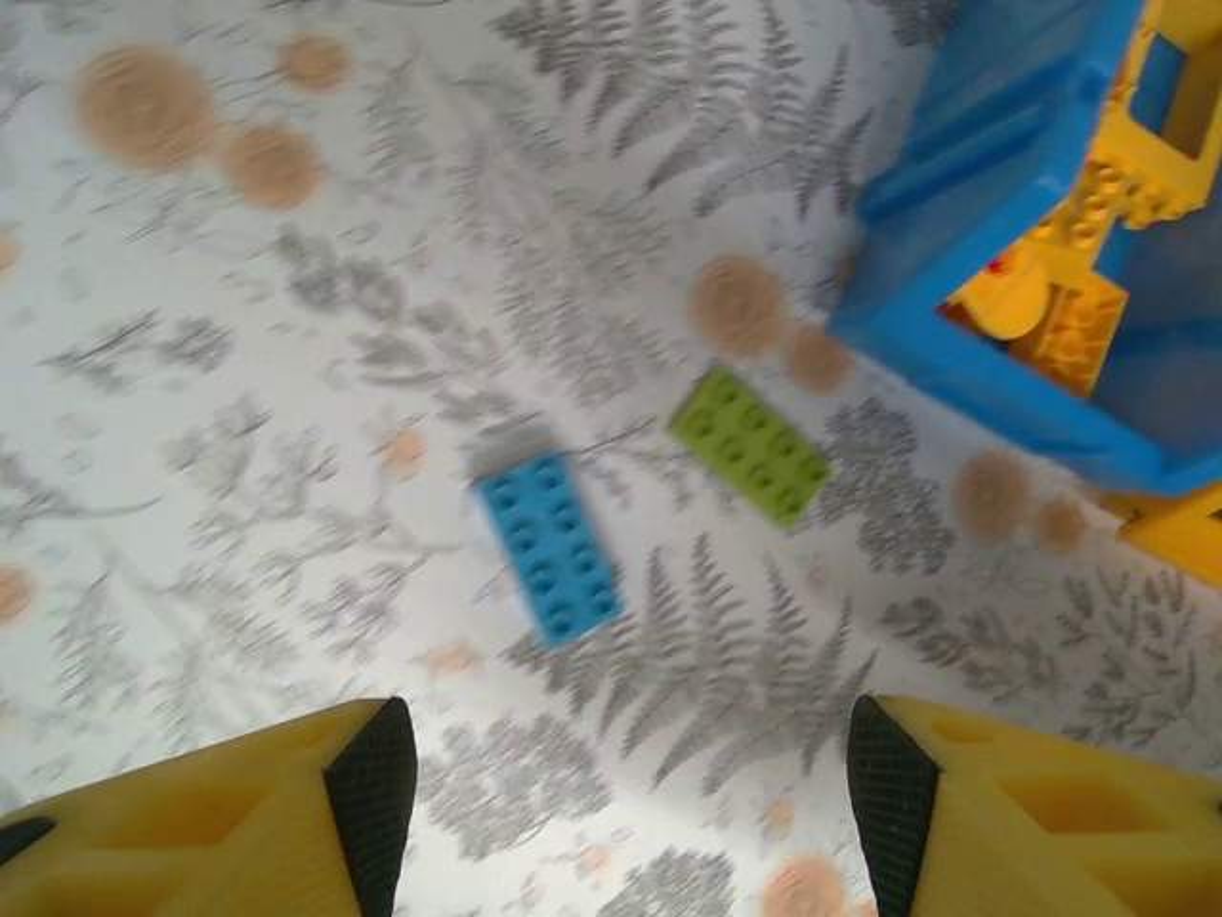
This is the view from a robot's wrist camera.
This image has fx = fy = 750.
How long is the light green lego at pixel (728, 428) at its longest point? [mm] No need to be exact.
64 mm
How long do you think the blue lego at pixel (562, 568) is? [mm] No need to be exact.
64 mm
check: width of the light green lego at pixel (728, 428) < 80 mm? Reply YES or NO.
YES
Before I do anything, I need to know how wide the blue lego at pixel (562, 568) is. [mm] No need to be exact.
30 mm
